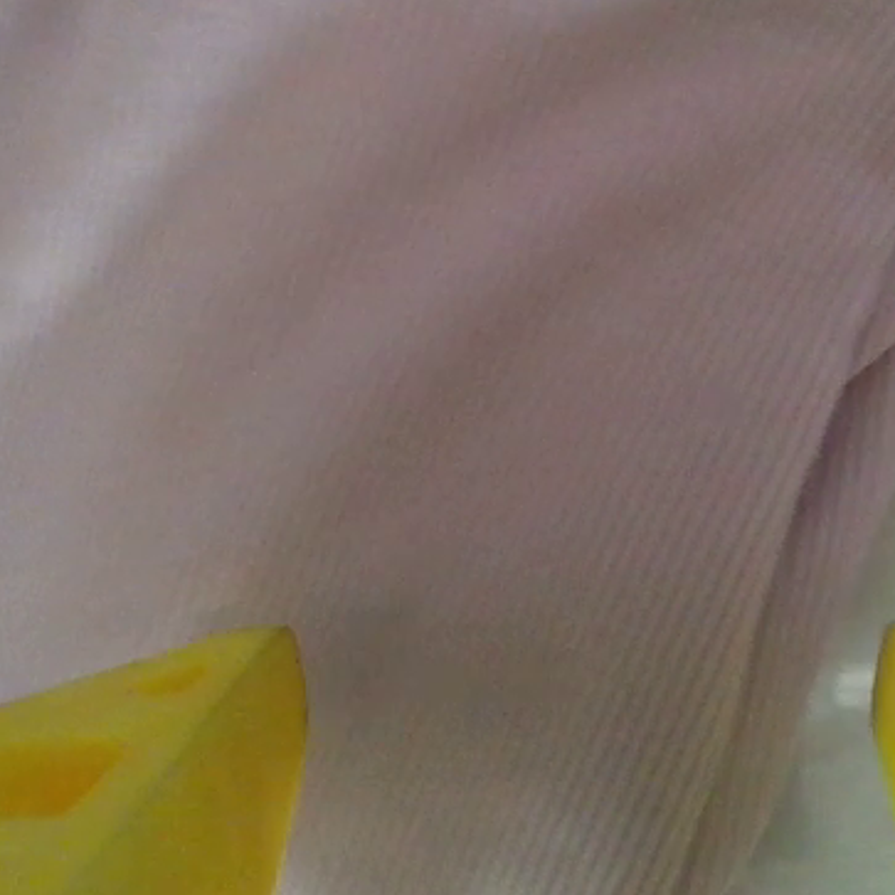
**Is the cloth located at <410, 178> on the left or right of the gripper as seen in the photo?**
Left!

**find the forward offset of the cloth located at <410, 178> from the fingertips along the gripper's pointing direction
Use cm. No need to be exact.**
4 centimetres from the fingertips.

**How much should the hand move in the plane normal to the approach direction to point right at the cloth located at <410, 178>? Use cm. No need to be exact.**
Shift 2 centimetres left and 4 centimetres up.

